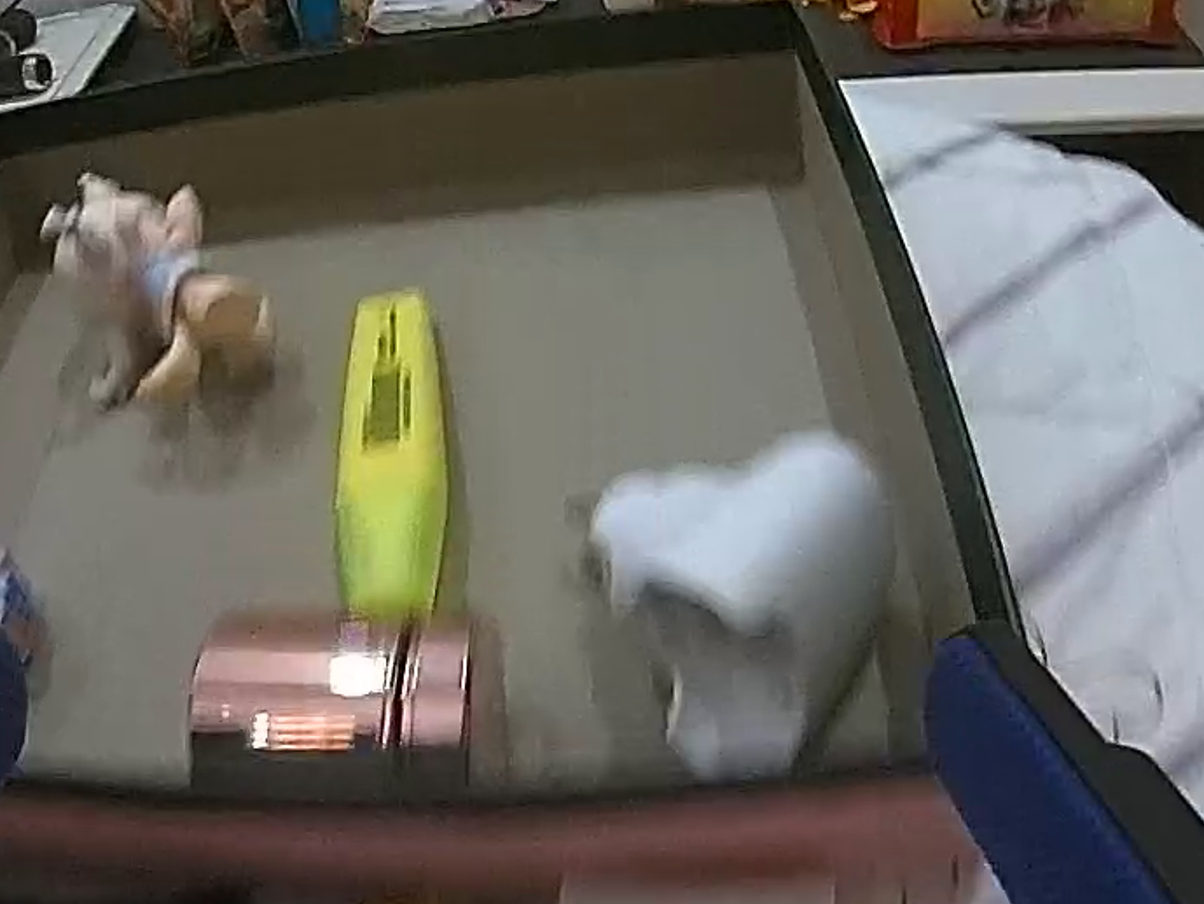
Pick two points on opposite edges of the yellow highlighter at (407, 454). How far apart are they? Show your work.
Actual span ≈ 2.6 cm
Endpoints: (338, 454), (446, 454)
Span in pixels = 446 − 338 = 108 px
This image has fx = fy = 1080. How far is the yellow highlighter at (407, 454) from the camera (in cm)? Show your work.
Distance from the camera = focal length × actual span / span in pixels = 1080 × 2.6 / 108 = 26.0 cm
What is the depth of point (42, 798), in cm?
17.2
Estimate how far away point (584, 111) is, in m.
0.34
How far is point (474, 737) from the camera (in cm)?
17.8
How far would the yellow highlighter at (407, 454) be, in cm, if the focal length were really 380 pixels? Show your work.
Distance from the camera = focal length × actual span / span in pixels = 380 × 2.6 / 108 = 9.1 cm
